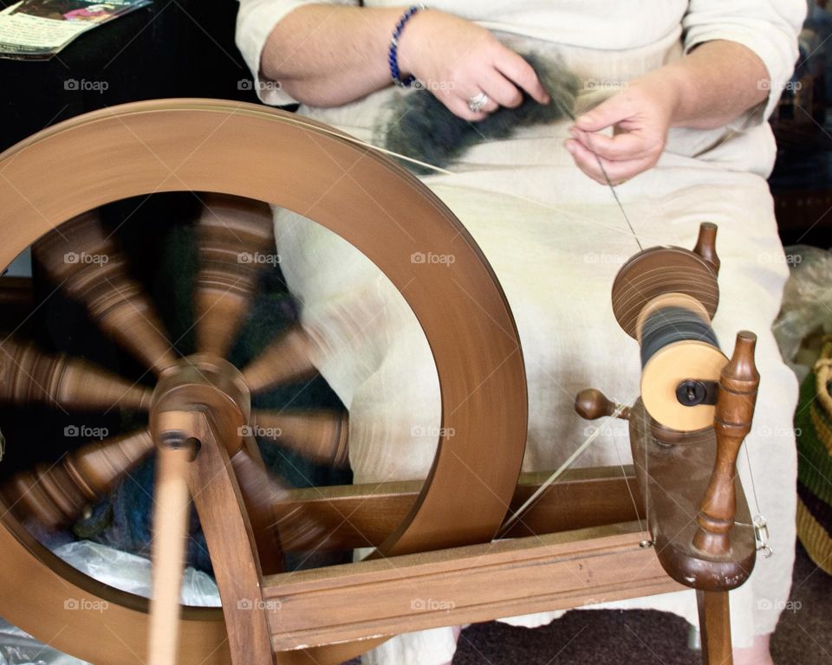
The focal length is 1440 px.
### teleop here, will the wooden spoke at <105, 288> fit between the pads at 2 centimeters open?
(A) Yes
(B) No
B

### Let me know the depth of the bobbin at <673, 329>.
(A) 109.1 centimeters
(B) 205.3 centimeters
A

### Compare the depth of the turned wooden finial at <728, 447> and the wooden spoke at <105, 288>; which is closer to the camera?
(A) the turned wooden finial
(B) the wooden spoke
A

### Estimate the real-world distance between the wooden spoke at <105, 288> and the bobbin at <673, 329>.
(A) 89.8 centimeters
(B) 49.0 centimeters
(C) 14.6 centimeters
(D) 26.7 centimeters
B

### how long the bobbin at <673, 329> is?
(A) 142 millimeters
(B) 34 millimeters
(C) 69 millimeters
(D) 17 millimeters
A

